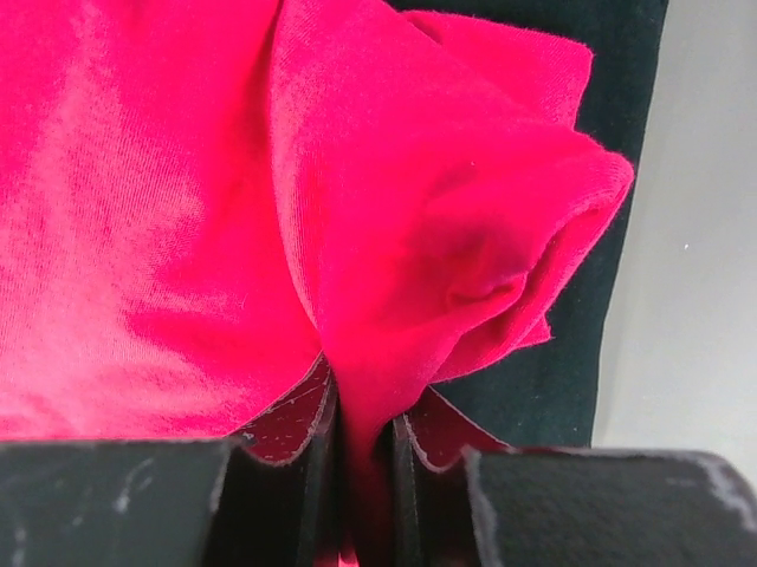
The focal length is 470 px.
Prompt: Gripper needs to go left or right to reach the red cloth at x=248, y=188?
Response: left

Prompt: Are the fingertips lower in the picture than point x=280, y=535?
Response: no

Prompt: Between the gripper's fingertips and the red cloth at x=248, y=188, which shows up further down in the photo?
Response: the gripper's fingertips

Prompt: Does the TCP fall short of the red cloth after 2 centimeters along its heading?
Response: yes

